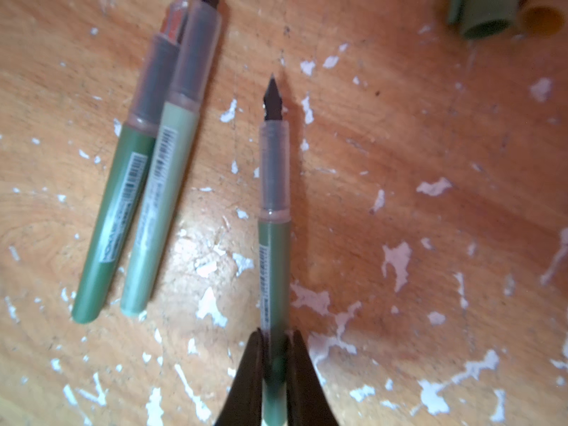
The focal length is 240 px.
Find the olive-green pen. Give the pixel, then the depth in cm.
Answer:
[274,258], 8.3 cm

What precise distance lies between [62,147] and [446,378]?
0.604ft

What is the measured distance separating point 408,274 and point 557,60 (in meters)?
0.084

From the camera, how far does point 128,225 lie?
96 mm

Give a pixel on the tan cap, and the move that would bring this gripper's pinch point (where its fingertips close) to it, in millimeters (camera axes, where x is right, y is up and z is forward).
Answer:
(543, 16), offset (87, 108, -17)

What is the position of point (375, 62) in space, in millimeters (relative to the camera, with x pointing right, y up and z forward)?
(32, 50, 84)

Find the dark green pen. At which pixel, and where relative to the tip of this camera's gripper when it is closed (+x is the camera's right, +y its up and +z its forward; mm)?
(112, 228), offset (-65, 43, -5)

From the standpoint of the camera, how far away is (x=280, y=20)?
83 mm

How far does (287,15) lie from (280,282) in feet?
0.289

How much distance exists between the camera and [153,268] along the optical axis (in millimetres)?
99

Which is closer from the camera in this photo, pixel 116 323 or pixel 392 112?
pixel 392 112

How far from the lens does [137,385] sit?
11.3cm

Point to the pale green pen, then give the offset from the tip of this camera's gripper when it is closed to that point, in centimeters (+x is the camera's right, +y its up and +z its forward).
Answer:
(156, 221), offset (-4.8, 4.6, -0.3)

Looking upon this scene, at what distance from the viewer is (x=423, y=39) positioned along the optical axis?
8.3cm

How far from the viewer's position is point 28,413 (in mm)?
119

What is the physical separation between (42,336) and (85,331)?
0.023m

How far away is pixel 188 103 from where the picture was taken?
0.085 m

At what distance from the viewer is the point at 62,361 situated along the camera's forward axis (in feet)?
0.369

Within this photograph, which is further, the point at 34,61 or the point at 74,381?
the point at 74,381

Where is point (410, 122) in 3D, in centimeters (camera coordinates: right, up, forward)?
(4.6, 3.1, 8.8)
